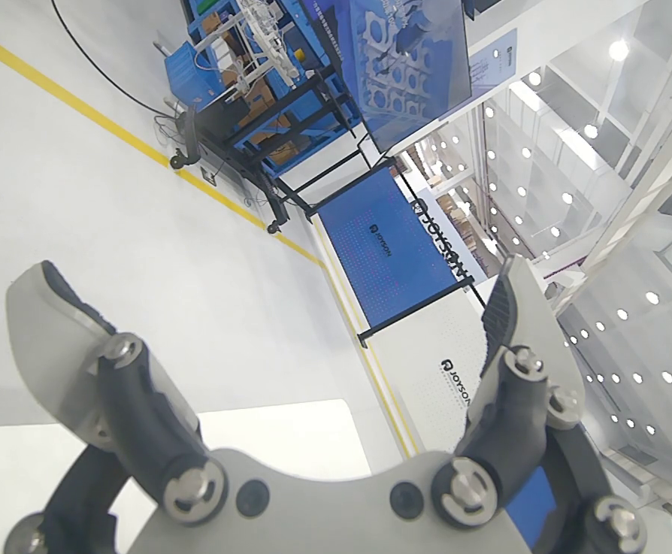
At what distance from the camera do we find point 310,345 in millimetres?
2389

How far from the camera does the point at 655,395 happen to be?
249.12 inches

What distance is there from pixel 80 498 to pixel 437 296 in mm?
3243

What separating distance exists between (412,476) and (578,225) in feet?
23.340

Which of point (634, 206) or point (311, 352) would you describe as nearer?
point (311, 352)

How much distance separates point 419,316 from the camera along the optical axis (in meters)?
3.247

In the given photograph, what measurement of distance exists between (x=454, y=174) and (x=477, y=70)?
295.0 centimetres

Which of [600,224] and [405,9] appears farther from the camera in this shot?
[600,224]

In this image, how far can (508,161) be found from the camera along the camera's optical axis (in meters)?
5.954

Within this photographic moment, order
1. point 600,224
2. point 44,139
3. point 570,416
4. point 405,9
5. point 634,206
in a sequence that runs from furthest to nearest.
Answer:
point 600,224
point 634,206
point 405,9
point 44,139
point 570,416

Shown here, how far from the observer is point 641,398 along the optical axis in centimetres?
641.2

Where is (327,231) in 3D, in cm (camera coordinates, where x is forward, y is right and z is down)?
(380.1, -9.2, -48.6)

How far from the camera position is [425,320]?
10.527 ft

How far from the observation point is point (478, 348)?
9.809ft

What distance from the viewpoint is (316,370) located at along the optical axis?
2.288m

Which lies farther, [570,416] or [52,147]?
[52,147]

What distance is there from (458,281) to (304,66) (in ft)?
7.147

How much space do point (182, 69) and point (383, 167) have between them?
2.053 metres

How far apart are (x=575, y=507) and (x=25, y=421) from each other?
1054mm

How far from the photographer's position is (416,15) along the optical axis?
6.101ft

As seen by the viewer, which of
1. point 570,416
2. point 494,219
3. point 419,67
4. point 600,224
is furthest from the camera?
point 494,219

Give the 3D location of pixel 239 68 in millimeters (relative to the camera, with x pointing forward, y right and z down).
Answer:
(2182, -623, -1336)

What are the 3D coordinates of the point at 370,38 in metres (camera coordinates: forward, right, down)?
(1.884, 0.196, -1.327)
